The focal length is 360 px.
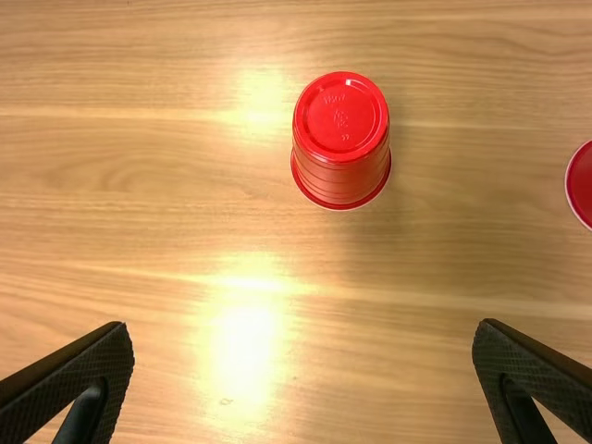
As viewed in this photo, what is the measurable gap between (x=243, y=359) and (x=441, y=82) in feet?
1.058

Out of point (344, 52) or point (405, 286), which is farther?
point (344, 52)

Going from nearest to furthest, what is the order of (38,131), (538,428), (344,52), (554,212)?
(538,428), (554,212), (344,52), (38,131)

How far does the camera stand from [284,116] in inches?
14.05

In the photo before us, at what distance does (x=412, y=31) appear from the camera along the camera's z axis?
13.78 inches

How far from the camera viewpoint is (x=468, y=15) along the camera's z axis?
0.345 m

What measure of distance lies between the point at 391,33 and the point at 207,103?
0.640 ft

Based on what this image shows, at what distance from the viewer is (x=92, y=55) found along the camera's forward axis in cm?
38.7

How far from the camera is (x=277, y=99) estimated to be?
35.9 centimetres

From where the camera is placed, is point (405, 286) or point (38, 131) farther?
point (38, 131)

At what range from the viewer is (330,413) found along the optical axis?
1.071ft

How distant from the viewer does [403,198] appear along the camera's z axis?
337mm

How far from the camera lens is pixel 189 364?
34.5cm

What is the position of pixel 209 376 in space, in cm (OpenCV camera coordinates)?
(-8.5, 14.8, 34.2)

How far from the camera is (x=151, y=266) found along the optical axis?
0.358m

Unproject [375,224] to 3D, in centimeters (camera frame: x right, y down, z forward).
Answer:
(7.1, 0.4, 33.8)

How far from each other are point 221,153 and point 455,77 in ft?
0.778

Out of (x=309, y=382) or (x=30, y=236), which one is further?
(x=30, y=236)

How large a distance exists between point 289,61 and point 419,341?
0.296 meters

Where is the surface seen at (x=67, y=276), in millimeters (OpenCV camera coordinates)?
(-237, 57, 367)

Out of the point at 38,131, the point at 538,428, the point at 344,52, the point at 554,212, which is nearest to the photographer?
the point at 538,428

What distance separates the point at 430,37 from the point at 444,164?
0.413ft

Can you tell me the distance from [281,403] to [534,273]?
0.840ft
